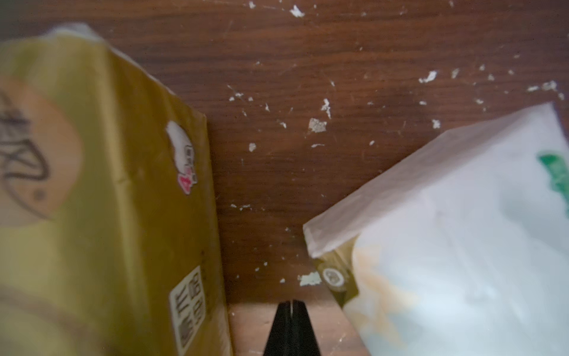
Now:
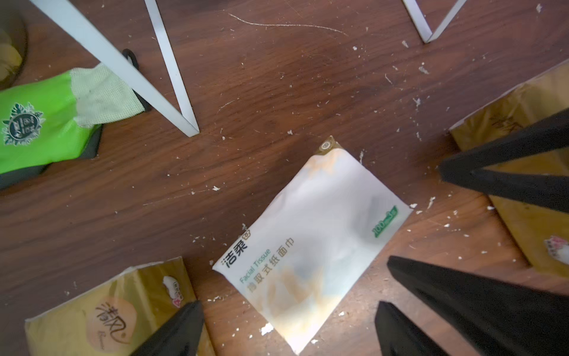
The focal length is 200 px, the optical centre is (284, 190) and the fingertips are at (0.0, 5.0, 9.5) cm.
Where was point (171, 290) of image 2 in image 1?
[180, 155]
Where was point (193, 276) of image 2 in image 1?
[217, 159]
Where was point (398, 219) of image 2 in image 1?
out of view
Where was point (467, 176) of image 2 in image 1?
out of view
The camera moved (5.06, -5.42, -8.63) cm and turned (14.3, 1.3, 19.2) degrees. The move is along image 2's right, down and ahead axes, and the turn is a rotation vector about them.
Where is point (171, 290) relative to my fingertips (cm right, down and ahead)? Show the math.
In image 1: (180, 155)
Lens distortion: small, but non-square pixels can throw off triangulation
Depth ≈ 15.9 cm
Right of the camera ≈ -9.0 cm
Down from the camera ≈ 7.4 cm
Offset = (right, down, depth) − fingertips = (-9.0, 7.4, 15.9) − (0.0, 5.0, 9.5) = (-9.0, 2.4, 6.4) cm
If I closed now, would that point be between the fingertips? no
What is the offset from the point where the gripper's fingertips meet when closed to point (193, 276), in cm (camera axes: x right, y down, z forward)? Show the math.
In image 1: (217, 159)
Lens distortion: small, but non-square pixels can throw off triangulation
Depth ≈ 19.8 cm
Right of the camera ≈ -9.1 cm
Down from the camera ≈ 7.9 cm
Offset = (right, down, depth) − fingertips = (-9.1, 7.9, 19.8) − (0.0, 5.0, 9.5) = (-9.1, 2.9, 10.3) cm
If I closed now, would that point be between the fingertips? no
